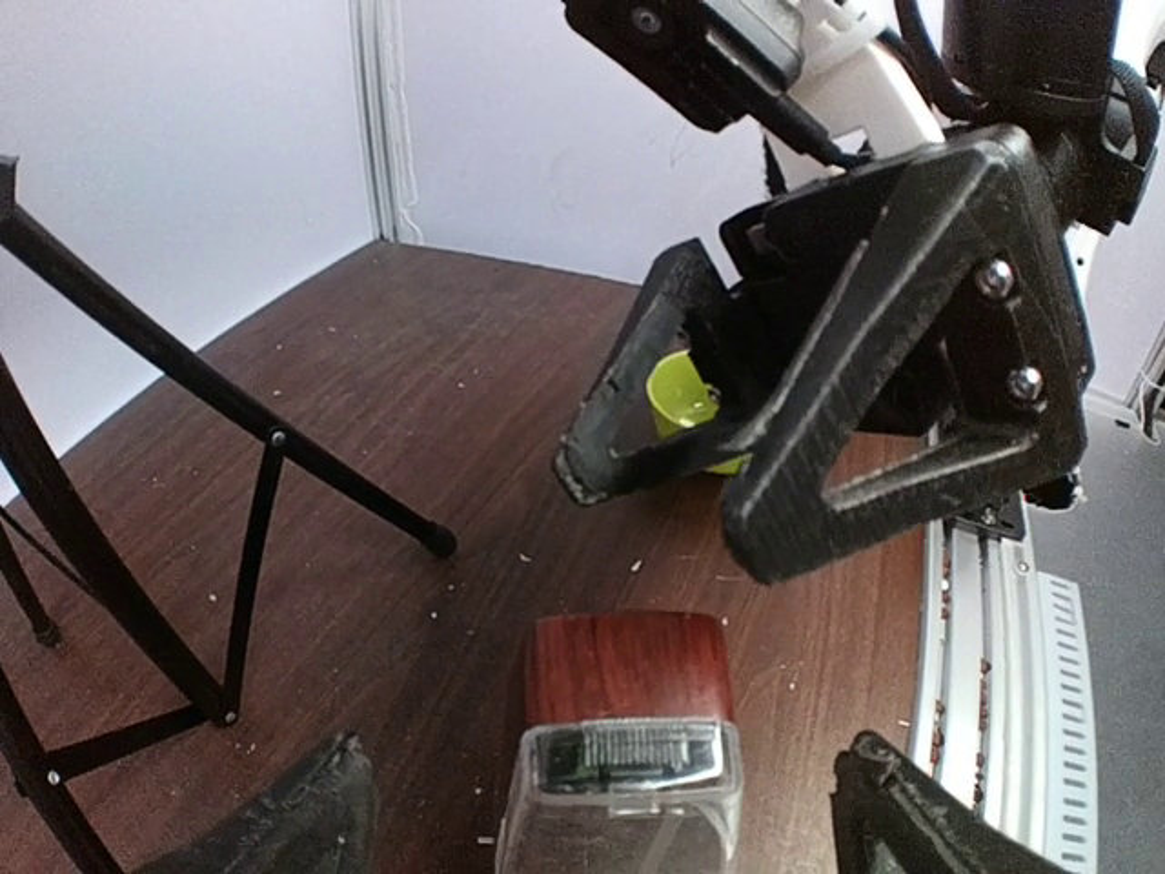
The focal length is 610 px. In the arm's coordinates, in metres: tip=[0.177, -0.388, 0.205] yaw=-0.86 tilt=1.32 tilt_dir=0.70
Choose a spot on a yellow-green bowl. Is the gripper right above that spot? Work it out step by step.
Yellow-green bowl: at (674, 381)
Where the gripper would land: (604, 773)
Offset right in the image ≈ 0.055 m
Offset up in the image ≈ 0.344 m
Image right, in the arm's axes = (cos(yaw), sin(yaw)) = (cos(-0.86), sin(-0.86)) = (0.652, -0.758)
Image up, in the arm's axes = (-sin(yaw), cos(yaw)) = (0.758, 0.652)
Move = offset right · image right + offset up · image up = 0.055 · (0.652, -0.758) + 0.344 · (0.758, 0.652) = (0.297, 0.183) m
Target = tip + move = (0.177, -0.388) + (0.297, 0.183) = (0.474, -0.205) m
Distance to move = √(0.297² + 0.183²) = 0.349 m
Lined up (within 0.02 m)? 0.349 ≥ 0.02, so no
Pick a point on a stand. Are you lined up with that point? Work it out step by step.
Stand: at (159, 638)
Where the gripper would land: (604, 773)
Offset right in the image ≈ -0.191 m
Offset up in the image ≈ 0.076 m
Image right, in the arm's axes = (cos(yaw), sin(yaw)) = (cos(-0.86), sin(-0.86)) = (0.652, -0.758)
Image up, in the arm's axes = (-sin(yaw), cos(yaw)) = (0.758, 0.652)
Move = offset right · image right + offset up · image up = -0.191 · (0.652, -0.758) + 0.076 · (0.758, 0.652) = (-0.067, 0.194) m
Target = tip + move = (0.177, -0.388) + (-0.067, 0.194) = (0.110, -0.194) m
Distance to move = √((-0.067)² + 0.194²) = 0.205 m
Lined up (within 0.02 m)? 0.205 ≥ 0.02, so no
